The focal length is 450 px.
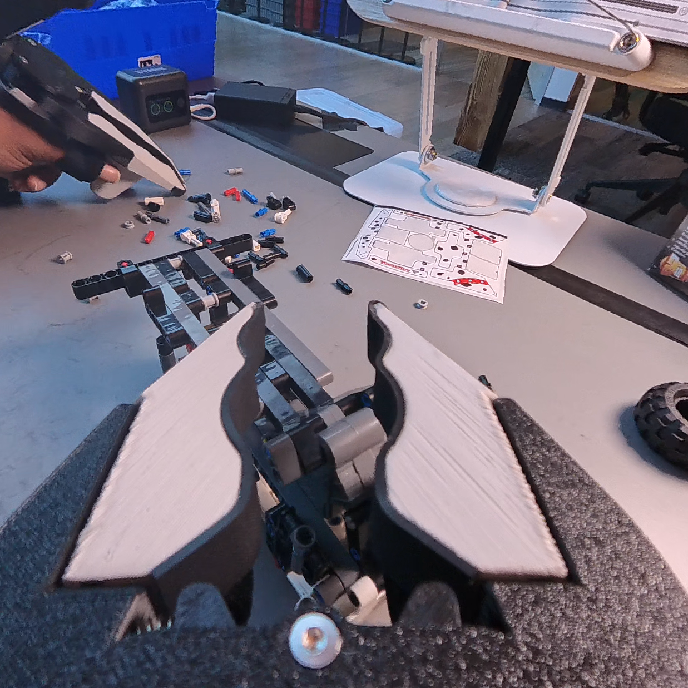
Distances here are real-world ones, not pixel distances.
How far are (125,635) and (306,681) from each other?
0.024m

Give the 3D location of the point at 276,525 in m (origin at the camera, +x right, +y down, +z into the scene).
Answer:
(-0.025, 0.066, 0.159)

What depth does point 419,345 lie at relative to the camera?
0.114 metres

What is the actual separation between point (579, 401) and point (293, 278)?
0.218 metres

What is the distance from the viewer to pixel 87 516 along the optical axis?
67 millimetres

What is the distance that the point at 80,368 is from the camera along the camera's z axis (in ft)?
0.861

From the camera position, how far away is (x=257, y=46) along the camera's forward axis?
3.995 meters

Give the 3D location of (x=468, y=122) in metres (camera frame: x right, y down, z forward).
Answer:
(0.671, -1.209, 2.528)

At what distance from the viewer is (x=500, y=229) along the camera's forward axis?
1.455 feet

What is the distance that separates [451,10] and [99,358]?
1.189ft

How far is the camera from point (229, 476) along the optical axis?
0.248ft

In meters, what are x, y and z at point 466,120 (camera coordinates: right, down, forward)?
(0.662, -1.221, 2.526)

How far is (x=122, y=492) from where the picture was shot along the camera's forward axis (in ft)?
0.234

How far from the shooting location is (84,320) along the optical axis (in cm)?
29.4

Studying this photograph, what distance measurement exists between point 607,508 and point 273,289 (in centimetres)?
29.3

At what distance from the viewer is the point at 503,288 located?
374 millimetres
